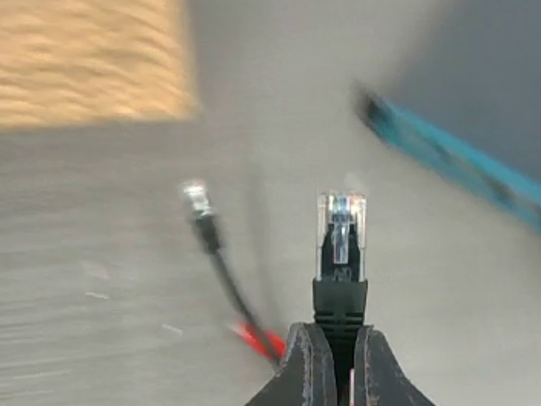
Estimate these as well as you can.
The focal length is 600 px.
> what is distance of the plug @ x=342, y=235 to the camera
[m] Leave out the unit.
0.144
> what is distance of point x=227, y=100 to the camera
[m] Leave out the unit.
0.447
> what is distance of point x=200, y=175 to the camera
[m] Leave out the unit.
0.428
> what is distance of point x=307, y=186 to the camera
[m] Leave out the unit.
0.420
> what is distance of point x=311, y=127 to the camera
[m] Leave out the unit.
0.435
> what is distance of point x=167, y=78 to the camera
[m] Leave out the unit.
0.427
